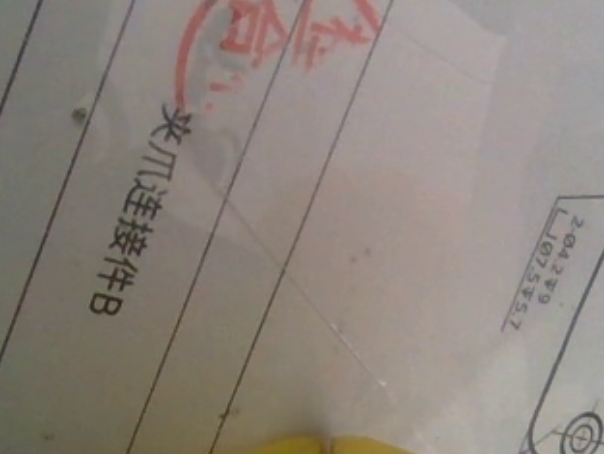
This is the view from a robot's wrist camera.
Is the point at column 541, row 381 or is the point at column 319, row 174 the farther one from the camera? -> I think the point at column 541, row 381.
From this vantage point, how far off is the point at column 508, row 60? -> About 89 millimeters from the camera.
The spot at column 278, row 28 is how far from the camera? -> Approximately 76 millimeters.
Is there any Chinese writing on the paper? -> Yes, there are Chinese characters printed on the paper.
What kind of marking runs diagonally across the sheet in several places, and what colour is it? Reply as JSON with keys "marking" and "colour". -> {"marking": "straight lines", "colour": "black"}
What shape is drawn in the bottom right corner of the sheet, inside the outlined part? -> Concentric circles
